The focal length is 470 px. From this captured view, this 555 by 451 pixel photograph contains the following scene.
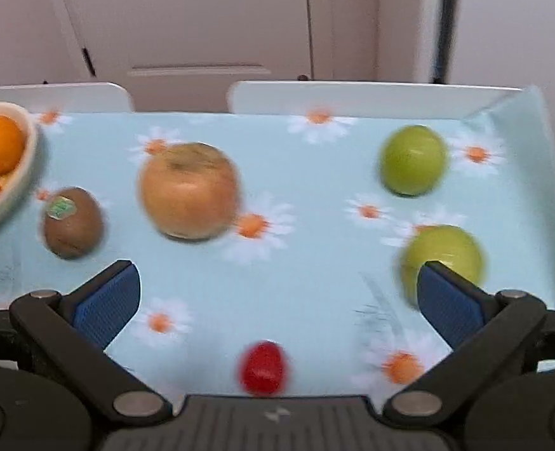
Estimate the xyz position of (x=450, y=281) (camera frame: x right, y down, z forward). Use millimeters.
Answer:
(44, 15, 116)

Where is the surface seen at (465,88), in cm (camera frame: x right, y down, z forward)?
(17.0, -11.8, 38.8)

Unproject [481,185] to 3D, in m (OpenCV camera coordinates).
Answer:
(0.170, -0.030, 0.369)

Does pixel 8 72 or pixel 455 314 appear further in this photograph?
pixel 8 72

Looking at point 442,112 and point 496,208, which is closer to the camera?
point 496,208

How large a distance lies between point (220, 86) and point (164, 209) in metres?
1.291

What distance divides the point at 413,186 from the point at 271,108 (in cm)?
15.8

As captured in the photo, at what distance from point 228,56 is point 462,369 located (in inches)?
57.92

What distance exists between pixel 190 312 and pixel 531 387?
287mm

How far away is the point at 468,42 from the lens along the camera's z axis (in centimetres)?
42.8

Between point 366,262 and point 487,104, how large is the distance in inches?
7.66

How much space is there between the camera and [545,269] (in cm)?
30.9

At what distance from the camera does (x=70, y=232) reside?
13.31 inches

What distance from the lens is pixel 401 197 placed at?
14.63 inches

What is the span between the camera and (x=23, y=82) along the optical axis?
49.61 inches

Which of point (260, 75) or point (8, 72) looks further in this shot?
point (260, 75)

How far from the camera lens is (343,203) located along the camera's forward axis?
375mm

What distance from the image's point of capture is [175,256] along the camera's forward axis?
357mm

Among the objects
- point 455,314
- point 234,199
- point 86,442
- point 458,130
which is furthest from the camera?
point 458,130

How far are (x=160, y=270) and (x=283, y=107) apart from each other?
192 millimetres

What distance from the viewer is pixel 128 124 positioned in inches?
17.91

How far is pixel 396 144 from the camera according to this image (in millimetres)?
352

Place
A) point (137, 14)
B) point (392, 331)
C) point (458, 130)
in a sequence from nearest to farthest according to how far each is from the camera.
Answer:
point (392, 331) < point (458, 130) < point (137, 14)
